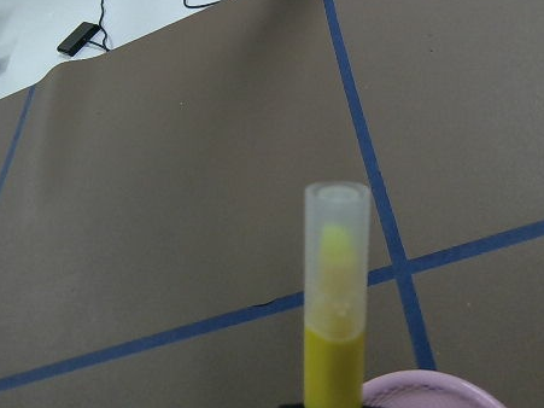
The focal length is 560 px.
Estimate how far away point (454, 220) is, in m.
0.364
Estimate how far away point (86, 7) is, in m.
1.069
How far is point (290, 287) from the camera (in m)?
0.382
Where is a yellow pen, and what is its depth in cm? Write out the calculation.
Position in the image: (335, 205)
Edges: (304, 305), (364, 305)
Apparent span = 364 - 304 = 60 px
Physical span ≈ 1.6 cm
Depth = focal length · physical span / apparent span = 560 · 1.6 / 60 = 14.9 cm
